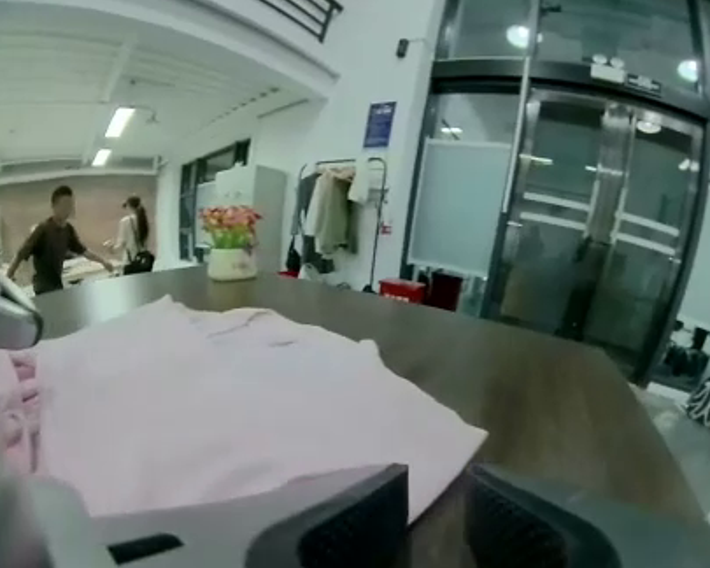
what is the distance from camera to point (207,332) minus the distance to the garment at (198,409)
[A] 6 inches [B] 17 inches [C] 12 inches [D] 8 inches
[A] 6 inches
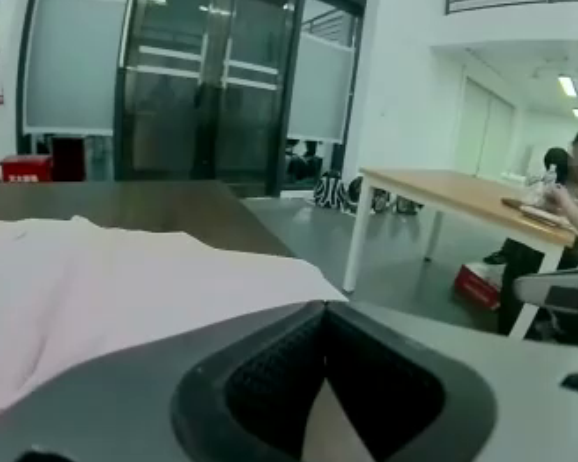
what is the distance from camera to point (520,110) minus the distance to point (254,156)
[A] 194 inches [B] 80 inches [C] 125 inches
[B] 80 inches
